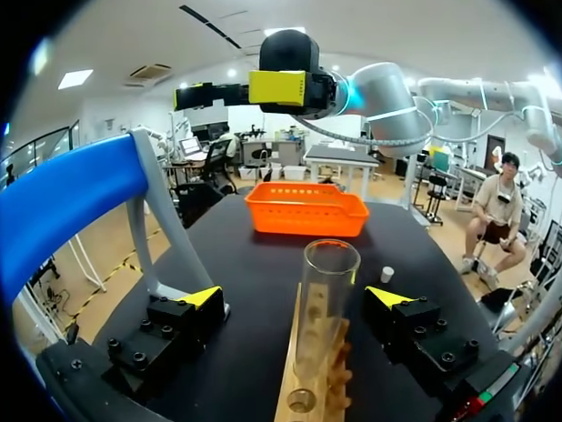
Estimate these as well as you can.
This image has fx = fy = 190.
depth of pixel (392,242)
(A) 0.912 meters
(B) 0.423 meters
B
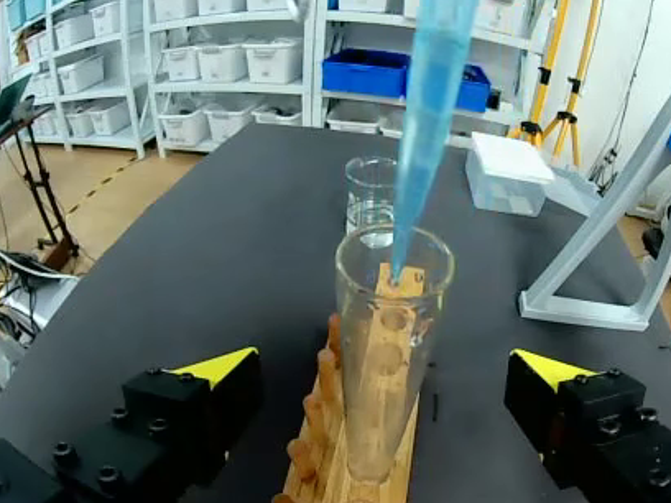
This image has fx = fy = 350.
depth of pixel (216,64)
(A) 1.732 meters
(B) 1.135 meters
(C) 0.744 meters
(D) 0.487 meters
A
